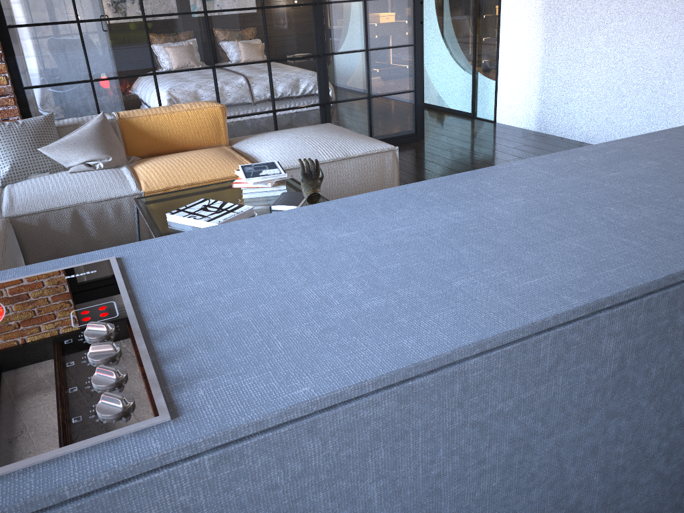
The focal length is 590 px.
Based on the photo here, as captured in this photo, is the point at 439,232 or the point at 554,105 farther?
the point at 554,105

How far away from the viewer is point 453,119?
19.9 feet

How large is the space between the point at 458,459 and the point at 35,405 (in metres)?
0.52

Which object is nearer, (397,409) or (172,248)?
(397,409)

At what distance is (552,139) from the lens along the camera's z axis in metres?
5.04

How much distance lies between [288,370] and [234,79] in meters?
4.10

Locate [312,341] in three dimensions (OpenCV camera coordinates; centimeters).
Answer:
(-4, 10, 74)

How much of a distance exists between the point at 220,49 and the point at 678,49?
3.17 meters

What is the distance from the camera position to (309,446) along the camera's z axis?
0.66m

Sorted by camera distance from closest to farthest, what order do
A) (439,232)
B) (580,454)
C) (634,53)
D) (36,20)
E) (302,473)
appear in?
1. (302,473)
2. (580,454)
3. (439,232)
4. (36,20)
5. (634,53)

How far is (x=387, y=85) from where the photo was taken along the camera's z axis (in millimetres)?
5006

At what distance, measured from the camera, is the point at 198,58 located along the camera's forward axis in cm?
427

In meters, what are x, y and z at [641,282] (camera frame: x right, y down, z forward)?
(0.42, 0.03, 0.83)

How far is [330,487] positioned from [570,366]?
370 millimetres

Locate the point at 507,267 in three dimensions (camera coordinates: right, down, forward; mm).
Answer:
(253, 11, 902)

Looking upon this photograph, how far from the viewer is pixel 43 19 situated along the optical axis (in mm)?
3788

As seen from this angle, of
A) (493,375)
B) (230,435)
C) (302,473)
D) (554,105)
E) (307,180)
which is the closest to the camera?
(230,435)

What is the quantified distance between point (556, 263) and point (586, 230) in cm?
15

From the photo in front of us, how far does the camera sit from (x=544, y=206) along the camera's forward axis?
114 centimetres

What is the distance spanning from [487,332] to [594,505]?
17.9 inches

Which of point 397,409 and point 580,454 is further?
point 580,454

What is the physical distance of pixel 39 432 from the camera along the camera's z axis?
2.00 ft

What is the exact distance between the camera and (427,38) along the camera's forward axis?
6.51m
